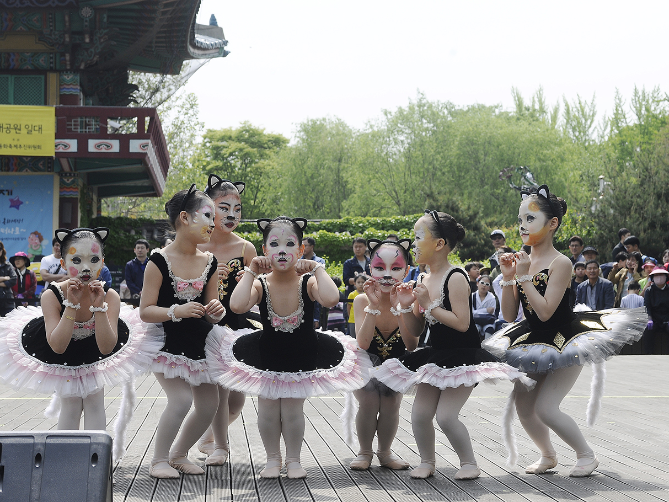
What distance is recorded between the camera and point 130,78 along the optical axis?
3324 cm

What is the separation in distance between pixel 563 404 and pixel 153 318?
434 cm

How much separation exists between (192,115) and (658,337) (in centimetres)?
3012

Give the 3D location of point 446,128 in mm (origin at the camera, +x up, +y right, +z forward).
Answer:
(7663, 7024, 44491)

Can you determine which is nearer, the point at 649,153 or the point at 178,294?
the point at 178,294

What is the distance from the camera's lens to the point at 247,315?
502cm

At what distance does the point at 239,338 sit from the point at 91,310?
89 centimetres

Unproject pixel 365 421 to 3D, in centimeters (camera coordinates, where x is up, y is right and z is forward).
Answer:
(-109, 20, 456)

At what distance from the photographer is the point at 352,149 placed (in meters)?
46.1

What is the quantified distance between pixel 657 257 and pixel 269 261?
935 inches

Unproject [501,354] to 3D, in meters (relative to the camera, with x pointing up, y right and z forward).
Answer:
(-0.68, 1.09, 4.62)

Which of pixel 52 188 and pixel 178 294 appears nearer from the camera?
pixel 178 294

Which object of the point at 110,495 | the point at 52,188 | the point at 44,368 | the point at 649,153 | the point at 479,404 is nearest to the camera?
the point at 110,495

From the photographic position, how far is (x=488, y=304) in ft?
35.5

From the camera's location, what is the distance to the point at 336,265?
795 inches

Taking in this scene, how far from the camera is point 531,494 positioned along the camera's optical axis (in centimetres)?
393

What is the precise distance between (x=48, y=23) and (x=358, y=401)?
48.8 feet

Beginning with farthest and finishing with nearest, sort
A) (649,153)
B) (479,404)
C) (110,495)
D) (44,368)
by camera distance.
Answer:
(649,153) → (479,404) → (44,368) → (110,495)

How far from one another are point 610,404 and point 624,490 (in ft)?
10.3

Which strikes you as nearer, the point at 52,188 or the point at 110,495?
the point at 110,495

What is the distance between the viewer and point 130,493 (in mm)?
3864

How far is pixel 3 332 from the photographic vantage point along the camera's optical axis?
435 centimetres

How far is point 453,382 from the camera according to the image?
4.15 metres
